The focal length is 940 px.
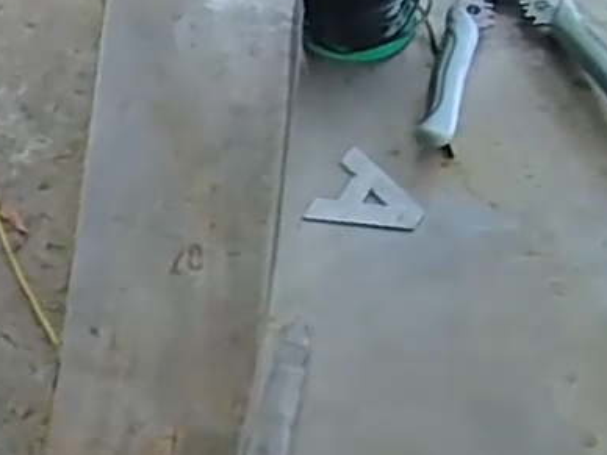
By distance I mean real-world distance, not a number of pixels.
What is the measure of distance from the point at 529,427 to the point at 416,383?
0.053 m

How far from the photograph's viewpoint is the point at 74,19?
164.9 cm

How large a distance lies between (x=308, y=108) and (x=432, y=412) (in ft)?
0.632

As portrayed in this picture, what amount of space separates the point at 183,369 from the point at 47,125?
1.168 m

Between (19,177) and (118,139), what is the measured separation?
39.38 inches

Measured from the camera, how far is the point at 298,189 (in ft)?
1.615

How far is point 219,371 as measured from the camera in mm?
437

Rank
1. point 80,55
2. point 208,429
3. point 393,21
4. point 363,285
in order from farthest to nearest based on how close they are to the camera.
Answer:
point 80,55 → point 393,21 → point 363,285 → point 208,429

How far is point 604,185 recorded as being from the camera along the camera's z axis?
497 millimetres

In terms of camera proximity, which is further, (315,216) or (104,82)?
(104,82)

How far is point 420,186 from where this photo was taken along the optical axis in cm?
49.8

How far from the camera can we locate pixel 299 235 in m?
0.480

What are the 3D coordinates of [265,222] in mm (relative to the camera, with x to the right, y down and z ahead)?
(-20, -2, 485)

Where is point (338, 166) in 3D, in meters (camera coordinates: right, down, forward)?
(0.019, -0.033, 0.502)

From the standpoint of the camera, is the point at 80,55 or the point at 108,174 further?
the point at 80,55

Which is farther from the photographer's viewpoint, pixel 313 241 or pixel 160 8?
pixel 160 8

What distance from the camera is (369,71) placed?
1.801 ft

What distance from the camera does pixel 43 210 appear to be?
141.3 centimetres

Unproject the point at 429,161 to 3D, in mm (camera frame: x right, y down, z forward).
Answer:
(68, -36, 508)

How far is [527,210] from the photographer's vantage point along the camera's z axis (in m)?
0.483

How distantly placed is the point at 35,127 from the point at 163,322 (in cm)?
114.5

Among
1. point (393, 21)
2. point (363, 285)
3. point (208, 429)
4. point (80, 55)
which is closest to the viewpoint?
point (208, 429)

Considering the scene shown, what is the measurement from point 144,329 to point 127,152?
0.112 metres
